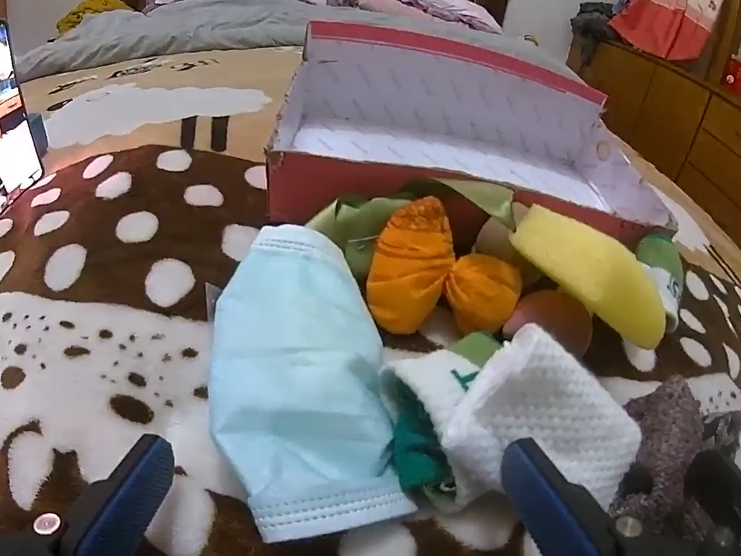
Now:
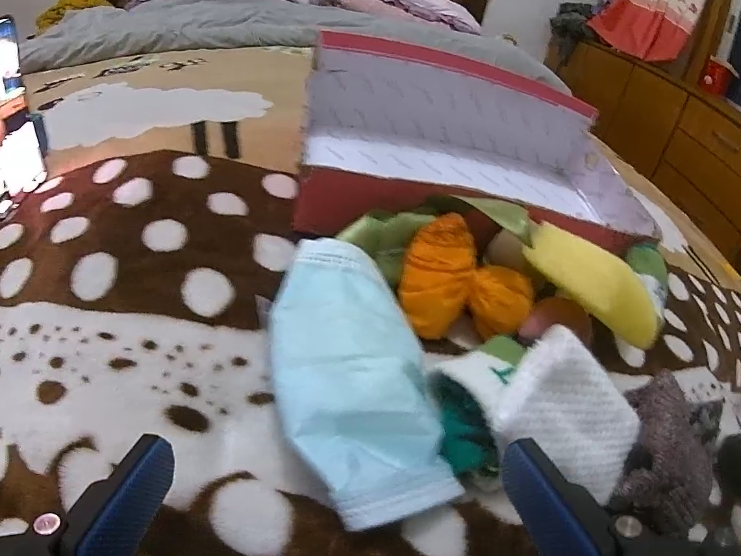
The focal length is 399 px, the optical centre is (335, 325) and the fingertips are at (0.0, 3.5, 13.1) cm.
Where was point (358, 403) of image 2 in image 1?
[294, 401]
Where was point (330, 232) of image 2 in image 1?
[300, 220]
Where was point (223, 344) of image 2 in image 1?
[175, 335]
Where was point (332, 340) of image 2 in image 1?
[277, 332]
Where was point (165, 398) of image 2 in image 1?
[112, 387]
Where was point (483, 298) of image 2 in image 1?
[460, 289]
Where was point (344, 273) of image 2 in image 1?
[303, 260]
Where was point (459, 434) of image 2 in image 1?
[409, 444]
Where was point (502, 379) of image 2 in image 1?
[464, 385]
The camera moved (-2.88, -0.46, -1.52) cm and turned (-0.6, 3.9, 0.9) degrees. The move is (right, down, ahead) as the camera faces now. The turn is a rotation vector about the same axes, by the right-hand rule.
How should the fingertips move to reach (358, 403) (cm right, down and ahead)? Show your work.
Match in image 1: (294, 401)
Lens distortion: small
Without the rotation = (294, 401) rotated by (0.6, -3.9, -0.9) degrees = (268, 398)
Shift in x = 268 - 358 = -90 px
Pixels from centre = 268 - 335 = -67 px
Depth = (focal length · move right - pixels from centre · move ahead) / shift = (399 · (-2.88) - (-67) · (-1.52)) / (-90) = (-1149.12 - 101.84) / (-90) = -1250.96 / (-90) = 13.9 cm
Right of the camera = (x - centre x) · depth / focal length = (358 - 335) · 13.9 / 399 = 0.8 cm
Down from the camera = (y - centre y) · depth / focal length = (403 - 325) · 13.9 / 399 = 2.7 cm
Offset = (right, down, depth) - fingertips = (0.8, 2.7, 13.9) - (0.0, 3.5, 13.1) = (0.8, -0.8, 0.8) cm
If I closed now, would that point be between the fingertips? maybe
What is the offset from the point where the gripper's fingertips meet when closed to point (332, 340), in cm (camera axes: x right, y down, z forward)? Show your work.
Match in image 1: (277, 332)
Lens distortion: small
Without the rotation = (277, 332) rotated by (0.6, -3.9, -0.9) degrees = (249, 329)
Shift in x = 249 - 332 = -83 px
Pixels from centre = 249 - 335 = -86 px
Depth = (focal length · move right - pixels from centre · move ahead) / shift = (399 · (-2.88) - (-86) · (-1.52)) / (-83) = (-1149.12 - 130.72) / (-83) = -1279.84 / (-83) = 15.4 cm
Right of the camera = (x - centre x) · depth / focal length = (332 - 335) · 15.4 / 399 = -0.1 cm
Down from the camera = (y - centre y) · depth / focal length = (340 - 325) · 15.4 / 399 = 0.6 cm
Offset = (right, down, depth) - fingertips = (-0.1, 0.6, 15.4) - (0.0, 3.5, 13.1) = (-0.1, -2.9, 2.3) cm
If I closed now, would that point be between the fingertips? no
